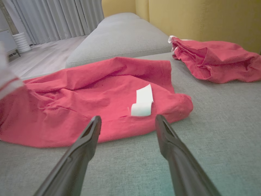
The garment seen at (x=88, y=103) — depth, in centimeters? 20.6 centimeters
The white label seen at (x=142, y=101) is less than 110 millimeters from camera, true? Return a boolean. false
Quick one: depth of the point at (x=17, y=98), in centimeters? 19.2 centimeters
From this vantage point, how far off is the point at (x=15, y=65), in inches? 82.8 inches
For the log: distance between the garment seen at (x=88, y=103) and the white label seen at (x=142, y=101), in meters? 0.085 meters
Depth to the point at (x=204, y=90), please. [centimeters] 22.7 centimeters
